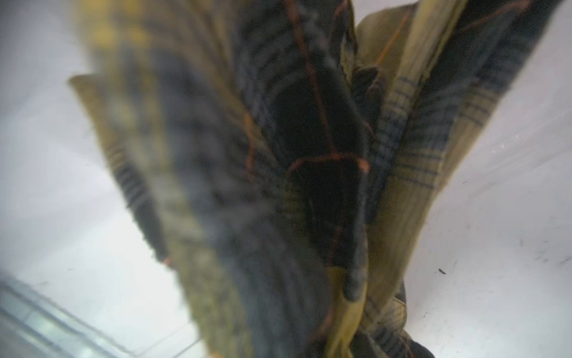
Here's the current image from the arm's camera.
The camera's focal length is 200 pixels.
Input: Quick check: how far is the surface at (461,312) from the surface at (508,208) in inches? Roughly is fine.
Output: 3
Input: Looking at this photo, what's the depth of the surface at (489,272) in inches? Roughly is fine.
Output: 6
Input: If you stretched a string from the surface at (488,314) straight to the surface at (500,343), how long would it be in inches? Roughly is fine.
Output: 1
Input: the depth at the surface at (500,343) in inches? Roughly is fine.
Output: 7
